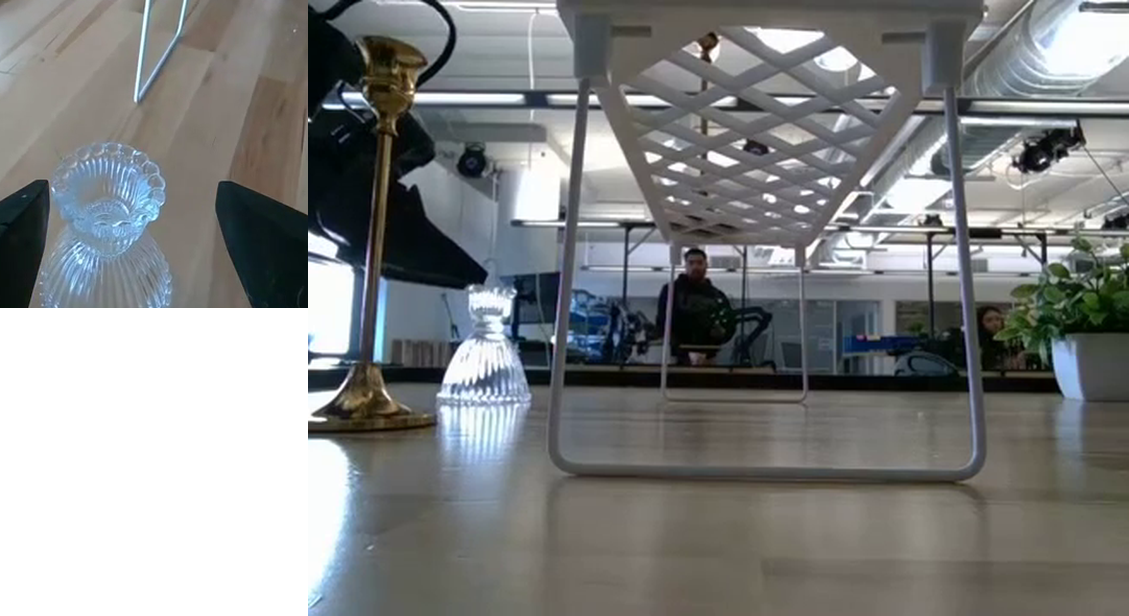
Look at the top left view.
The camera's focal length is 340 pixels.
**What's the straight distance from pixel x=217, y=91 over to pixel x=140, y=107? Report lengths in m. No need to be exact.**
About 0.07 meters.

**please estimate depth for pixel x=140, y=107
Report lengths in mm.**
That's 283 millimeters.

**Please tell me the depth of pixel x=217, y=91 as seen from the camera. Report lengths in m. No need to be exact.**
The camera is 0.31 meters from pixel x=217, y=91.

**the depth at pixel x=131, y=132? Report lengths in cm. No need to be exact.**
Maybe 26 centimeters.

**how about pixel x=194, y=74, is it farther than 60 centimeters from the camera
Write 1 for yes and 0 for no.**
0

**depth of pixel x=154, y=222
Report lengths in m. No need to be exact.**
Depth: 0.21 meters.

